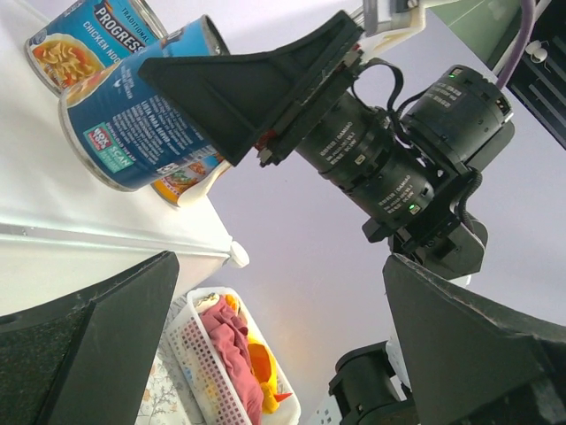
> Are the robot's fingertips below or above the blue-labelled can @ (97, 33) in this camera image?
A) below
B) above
A
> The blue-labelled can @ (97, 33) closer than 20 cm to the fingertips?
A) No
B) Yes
A
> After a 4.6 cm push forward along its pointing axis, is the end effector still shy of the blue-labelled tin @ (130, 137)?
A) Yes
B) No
A
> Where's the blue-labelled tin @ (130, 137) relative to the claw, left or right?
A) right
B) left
B
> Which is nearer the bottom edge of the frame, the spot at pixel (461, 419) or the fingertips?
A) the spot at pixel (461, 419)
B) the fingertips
A
